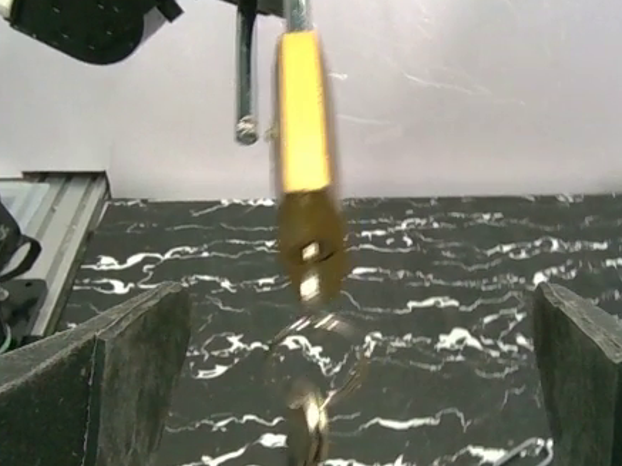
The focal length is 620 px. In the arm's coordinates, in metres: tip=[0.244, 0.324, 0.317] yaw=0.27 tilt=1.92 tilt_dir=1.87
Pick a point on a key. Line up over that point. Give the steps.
Key: pixel (306, 418)
Spot straight below the gripper: below the picture
Error right in the picture ≈ -0.024 m
Error up in the picture ≈ 0.220 m
Picture right, in the arm's axes = (cos(yaw), sin(yaw)) = (cos(0.27), sin(0.27)) = (0.964, 0.267)
Picture up, in the arm's axes = (-sin(yaw), cos(yaw)) = (-0.267, 0.964)
Move = error right × picture right + error up × picture up = -0.024 × (0.964, 0.267) + 0.220 × (-0.267, 0.964) = (-0.082, 0.206) m
Goal = tip + move = (0.244, 0.324) + (-0.082, 0.206) = (0.162, 0.530) m
Distance to move = √((-0.082)² + 0.206²) = 0.222 m
Already lined up (within 0.02 m)? 0.222 ≥ 0.02, so no
